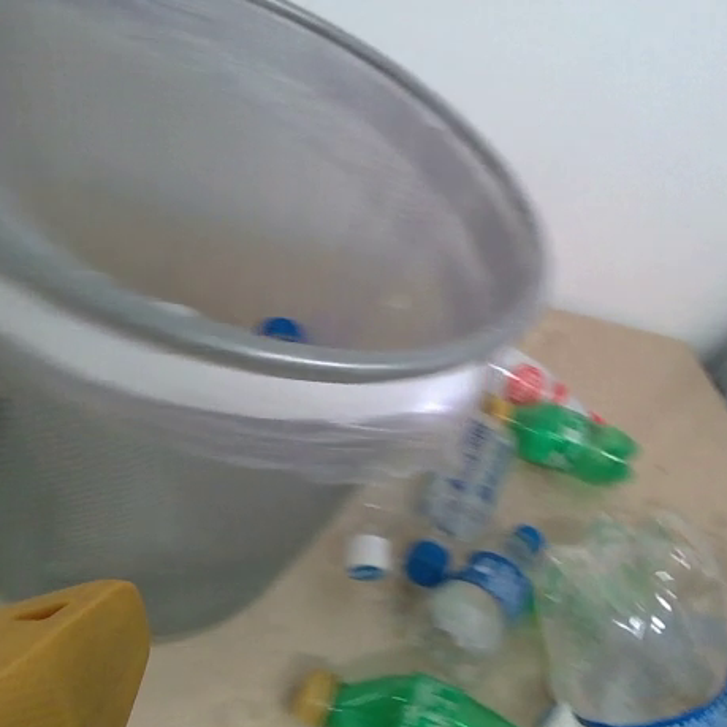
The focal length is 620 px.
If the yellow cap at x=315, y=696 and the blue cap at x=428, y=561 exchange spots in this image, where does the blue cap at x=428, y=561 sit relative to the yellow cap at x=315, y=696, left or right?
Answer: left
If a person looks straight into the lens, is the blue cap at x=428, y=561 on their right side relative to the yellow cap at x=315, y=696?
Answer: no
